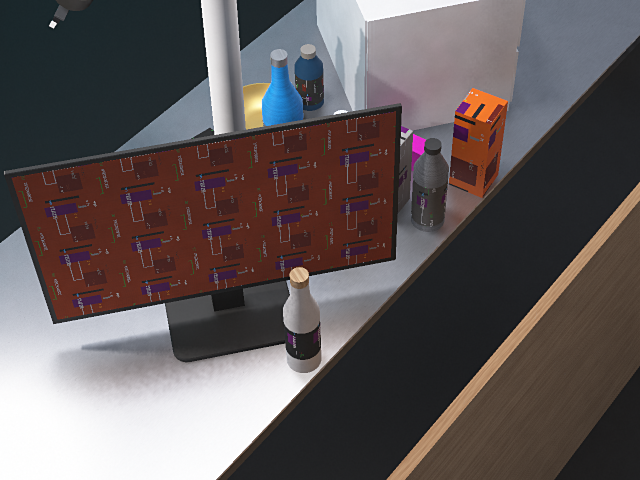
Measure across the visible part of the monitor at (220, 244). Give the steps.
Physical span ≈ 59.6 cm
Edges: (38, 276), (397, 214)
Span in the image = √((397 − 38)² + (276 − 214)²) = 364 px
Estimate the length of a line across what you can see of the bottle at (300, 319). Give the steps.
Physical span ≈ 5.8 cm
Edges: (283, 320), (319, 319)
Span in the image = √((319 − 283)² + (320 − 319)²) = 36 px
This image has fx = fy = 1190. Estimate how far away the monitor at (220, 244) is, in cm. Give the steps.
Depth = focal length × physical span / span in the image = 1190 × 59.6 / 364 = 194.8 cm
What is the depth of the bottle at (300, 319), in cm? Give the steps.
Depth = focal length × physical span / span in the image = 1190 × 5.8 / 36 = 191.7 cm
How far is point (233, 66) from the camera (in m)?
1.882
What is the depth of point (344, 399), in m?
2.716
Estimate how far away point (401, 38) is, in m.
2.191
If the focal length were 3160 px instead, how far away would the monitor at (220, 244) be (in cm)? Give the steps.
Depth = focal length × physical span / span in the image = 3160 × 59.6 / 364 = 517.4 cm
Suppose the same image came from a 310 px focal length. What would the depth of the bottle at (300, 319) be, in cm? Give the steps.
Depth = focal length × physical span / span in the image = 310 × 5.8 / 36 = 49.9 cm
